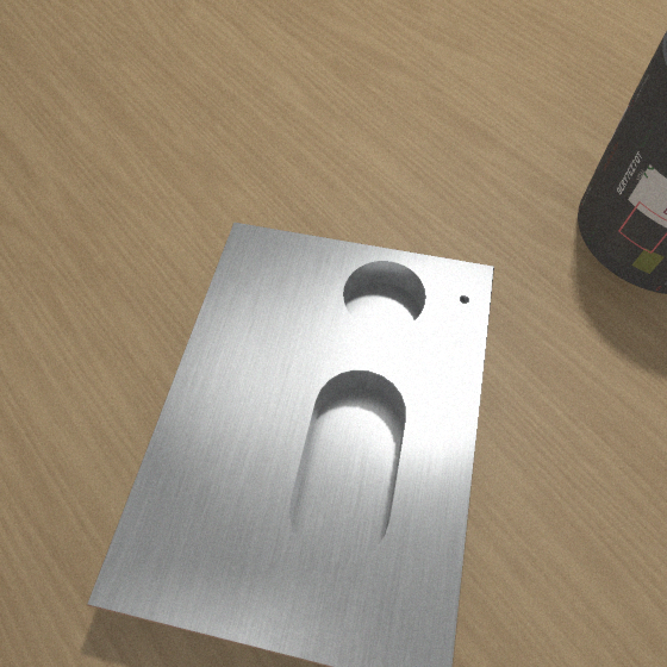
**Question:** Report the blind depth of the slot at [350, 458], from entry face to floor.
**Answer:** 21 mm.

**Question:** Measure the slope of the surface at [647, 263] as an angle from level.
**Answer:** 88 deg.

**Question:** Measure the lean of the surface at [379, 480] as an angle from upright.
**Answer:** 90 deg.

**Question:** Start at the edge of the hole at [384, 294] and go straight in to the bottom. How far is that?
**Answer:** 20 mm.

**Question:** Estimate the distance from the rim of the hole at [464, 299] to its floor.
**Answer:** 6 mm.

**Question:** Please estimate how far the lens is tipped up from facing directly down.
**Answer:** 29 deg.

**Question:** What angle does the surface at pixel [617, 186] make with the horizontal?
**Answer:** 88 deg.

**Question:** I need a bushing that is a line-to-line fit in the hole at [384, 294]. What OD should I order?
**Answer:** 42 mm.

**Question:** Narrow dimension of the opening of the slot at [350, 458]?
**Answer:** 42 mm.

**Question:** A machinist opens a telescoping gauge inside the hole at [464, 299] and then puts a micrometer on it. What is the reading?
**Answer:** 5 mm.

